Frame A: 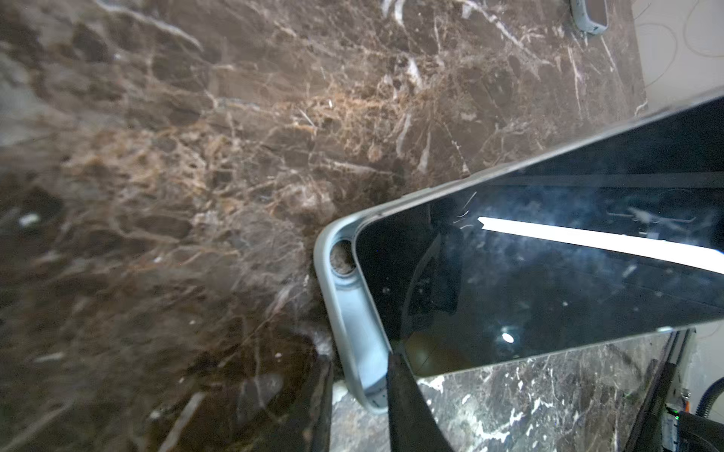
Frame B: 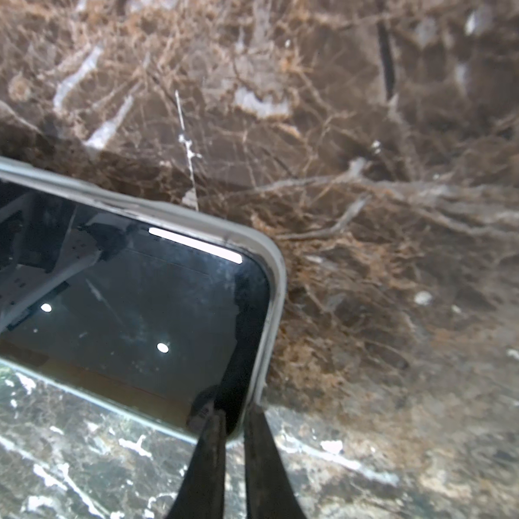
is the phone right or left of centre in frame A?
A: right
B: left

A

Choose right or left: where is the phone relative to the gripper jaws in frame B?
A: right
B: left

B

